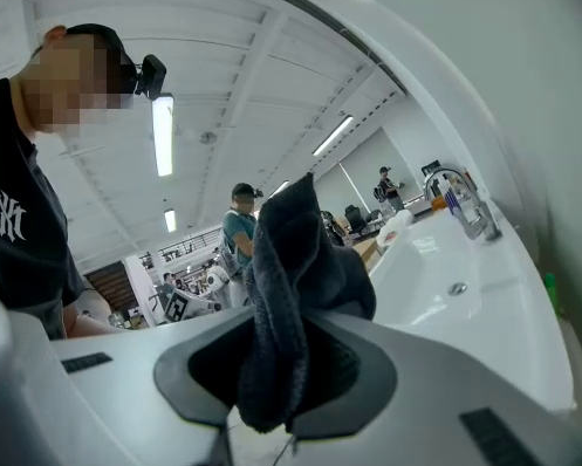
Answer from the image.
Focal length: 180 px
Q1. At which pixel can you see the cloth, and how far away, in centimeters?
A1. [292, 296], 8 centimetres

